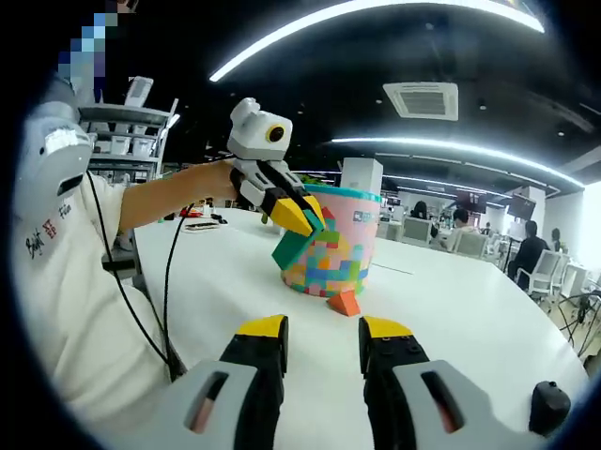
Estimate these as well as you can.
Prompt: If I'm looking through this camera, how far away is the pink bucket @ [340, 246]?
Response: ~0.345m

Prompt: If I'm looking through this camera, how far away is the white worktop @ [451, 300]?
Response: ~0.357m

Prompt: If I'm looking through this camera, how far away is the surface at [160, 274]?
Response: ~0.304m

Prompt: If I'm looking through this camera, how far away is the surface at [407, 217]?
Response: ~2.556m

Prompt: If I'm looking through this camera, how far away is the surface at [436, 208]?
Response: ~5.006m

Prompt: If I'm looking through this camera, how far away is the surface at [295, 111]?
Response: ~3.265m

